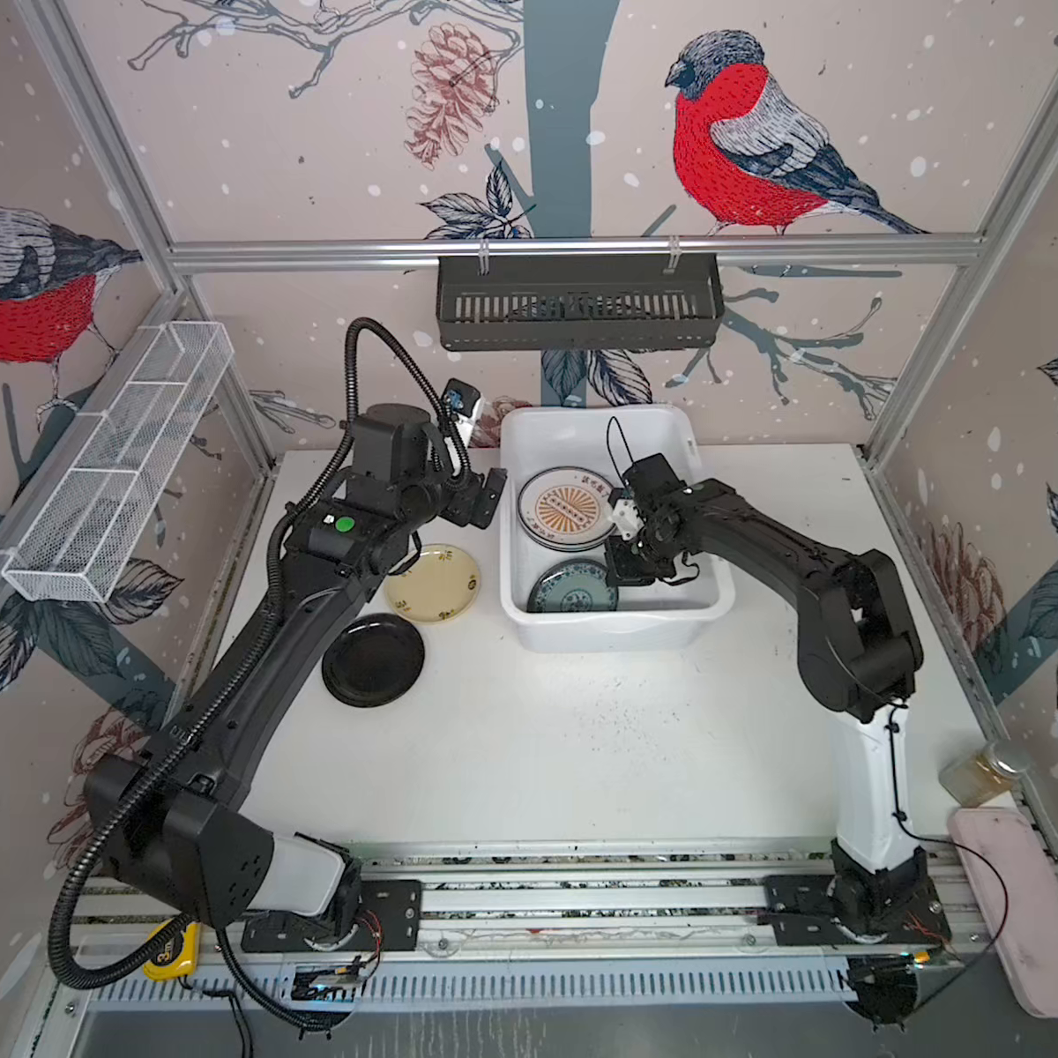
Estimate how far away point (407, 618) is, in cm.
99.8
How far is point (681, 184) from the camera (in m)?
0.907
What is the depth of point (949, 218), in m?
0.925
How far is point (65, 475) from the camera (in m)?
0.720
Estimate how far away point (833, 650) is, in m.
0.557
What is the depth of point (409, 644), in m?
0.961
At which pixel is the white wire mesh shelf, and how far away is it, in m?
(67, 553), 0.706 m
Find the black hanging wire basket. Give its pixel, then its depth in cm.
(522, 302), 108.0 cm
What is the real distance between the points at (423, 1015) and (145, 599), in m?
0.654
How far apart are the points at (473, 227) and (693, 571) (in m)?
0.591
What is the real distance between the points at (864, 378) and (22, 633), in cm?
129.5
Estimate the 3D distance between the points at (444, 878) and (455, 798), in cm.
9.8
